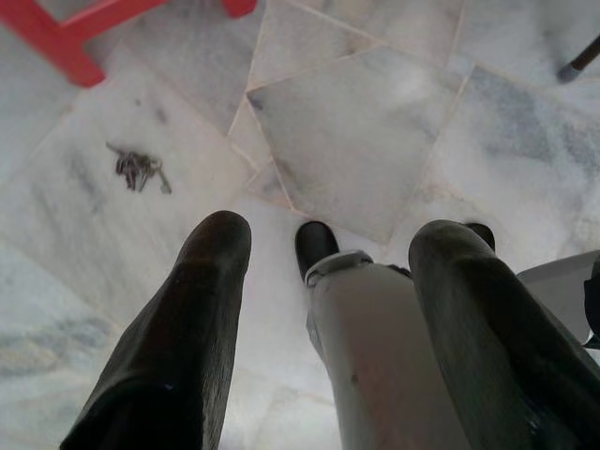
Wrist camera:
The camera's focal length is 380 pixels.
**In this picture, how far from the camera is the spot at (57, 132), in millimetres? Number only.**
639

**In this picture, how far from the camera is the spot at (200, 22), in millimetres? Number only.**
631

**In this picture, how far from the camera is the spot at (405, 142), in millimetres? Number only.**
637

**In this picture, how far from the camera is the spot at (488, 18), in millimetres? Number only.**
631

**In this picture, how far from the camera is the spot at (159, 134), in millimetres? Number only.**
637

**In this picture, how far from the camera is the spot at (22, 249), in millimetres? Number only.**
648

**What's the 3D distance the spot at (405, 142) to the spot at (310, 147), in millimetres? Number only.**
159

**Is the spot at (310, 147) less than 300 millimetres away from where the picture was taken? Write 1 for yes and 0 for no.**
0

